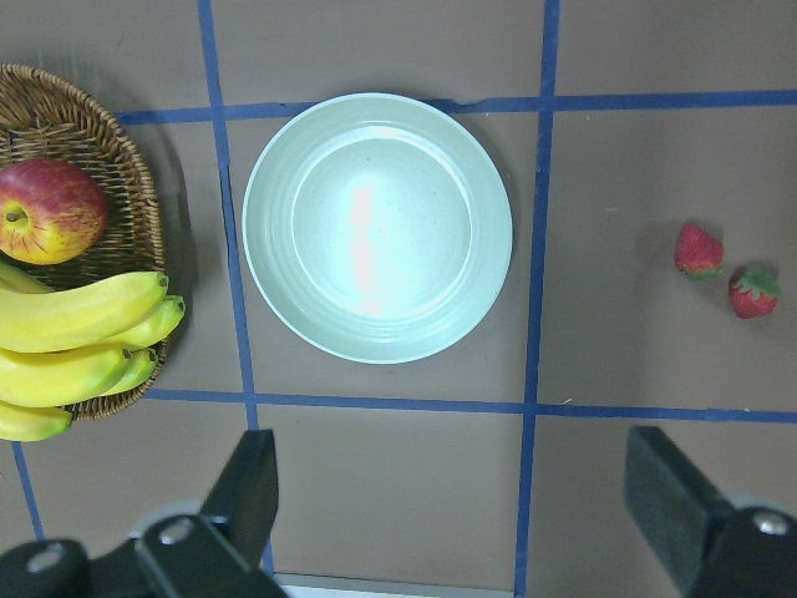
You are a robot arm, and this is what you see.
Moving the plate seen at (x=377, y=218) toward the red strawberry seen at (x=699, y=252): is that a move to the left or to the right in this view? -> right
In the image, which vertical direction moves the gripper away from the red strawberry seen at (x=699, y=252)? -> down
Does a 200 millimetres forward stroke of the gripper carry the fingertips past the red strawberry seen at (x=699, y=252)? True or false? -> false
